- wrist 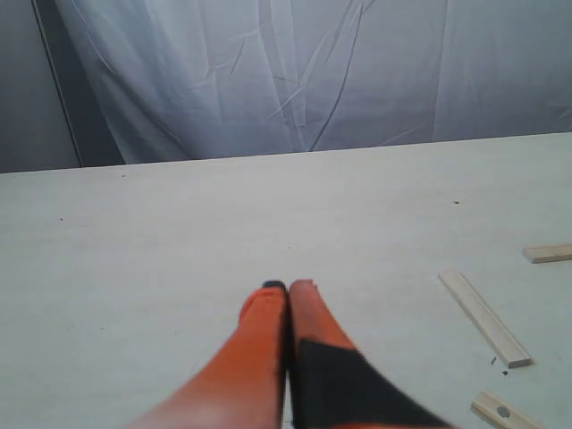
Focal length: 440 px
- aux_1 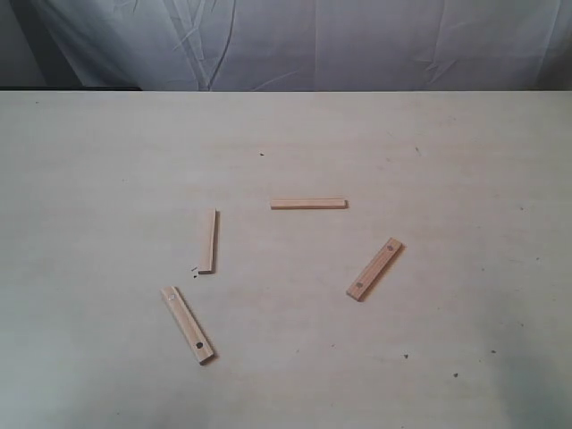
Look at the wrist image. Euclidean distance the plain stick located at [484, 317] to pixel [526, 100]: 59 centimeters.
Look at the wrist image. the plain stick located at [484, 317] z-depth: 37 centimeters.
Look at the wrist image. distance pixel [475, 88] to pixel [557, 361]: 58 centimeters.
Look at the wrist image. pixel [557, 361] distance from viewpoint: 33 centimeters.
